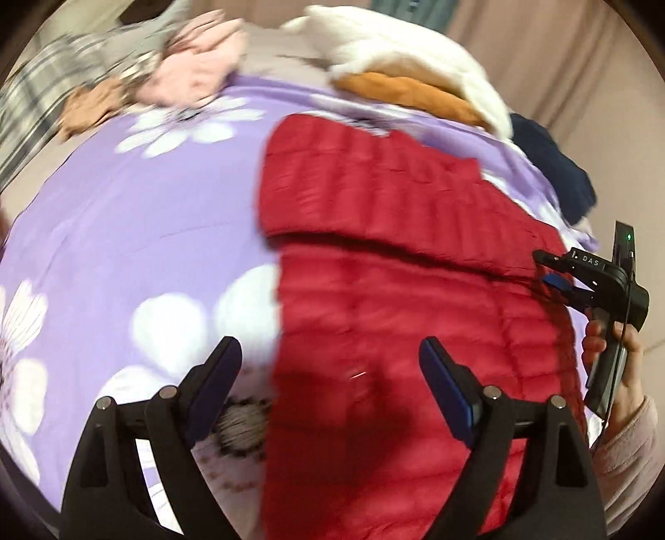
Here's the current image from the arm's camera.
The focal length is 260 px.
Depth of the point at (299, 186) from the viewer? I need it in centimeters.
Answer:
Depth: 22.0cm.
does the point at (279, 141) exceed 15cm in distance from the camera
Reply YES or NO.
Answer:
YES
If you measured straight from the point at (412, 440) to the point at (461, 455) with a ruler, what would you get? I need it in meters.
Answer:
~0.044m
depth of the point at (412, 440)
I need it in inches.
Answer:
It's about 5.5in away.
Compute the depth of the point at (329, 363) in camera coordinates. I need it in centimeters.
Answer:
It's 16.6cm away.
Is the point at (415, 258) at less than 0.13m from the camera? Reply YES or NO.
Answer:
NO
